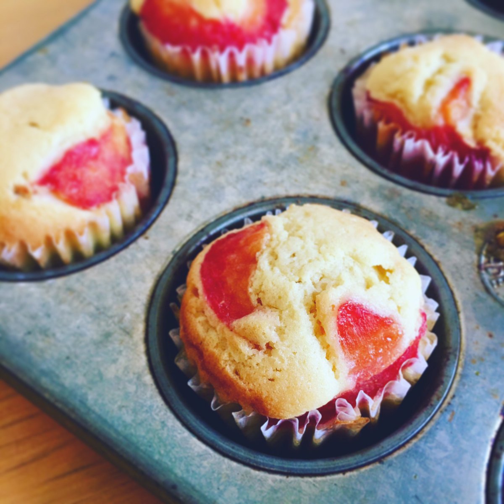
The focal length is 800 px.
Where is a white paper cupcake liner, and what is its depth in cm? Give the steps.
Location: (314, 418)
Endpoints: (211, 408), (425, 364)
Size in pixels = sqrt((425 - 211)^2 + (408 - 364)^2) = 218 px
Actual size ≈ 5.0 cm
Distance = focal length * actual size / size in pixels = 800 * 5.0 / 218 = 18.3 cm
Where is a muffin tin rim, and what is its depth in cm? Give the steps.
Location: (263, 457)
Endpoints: (150, 300), (432, 419)
Size in pixels = sqrt((432 - 150)^2 + (419 - 300)^2) = 306 px
Actual size ≈ 7.1 cm
Distance = focal length * actual size / size in pixels = 800 * 7.1 / 306 = 18.6 cm
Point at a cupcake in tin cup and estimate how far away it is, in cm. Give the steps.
Location: (305, 325)
Endpoints: (171, 335), (436, 313)
Size in pixels = sqrt((436 - 171)^2 + (335 - 313)^2) = 266 px
Actual size ≈ 6.1 cm
Distance = focal length * actual size / size in pixels = 800 * 6.1 / 266 = 18.3 cm
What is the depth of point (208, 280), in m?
0.191
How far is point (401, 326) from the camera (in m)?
0.183
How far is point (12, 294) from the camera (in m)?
0.207
